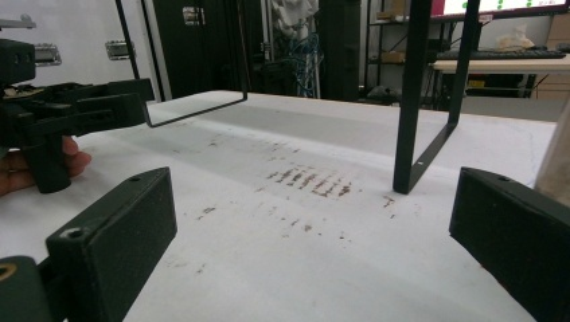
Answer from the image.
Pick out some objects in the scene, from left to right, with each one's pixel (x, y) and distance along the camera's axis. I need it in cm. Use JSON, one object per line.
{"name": "blue cable bundle", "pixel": [305, 55], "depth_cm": 231.2}
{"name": "black metal frame", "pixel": [408, 172], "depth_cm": 20.9}
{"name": "black keyboard", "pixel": [514, 54], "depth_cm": 115.7}

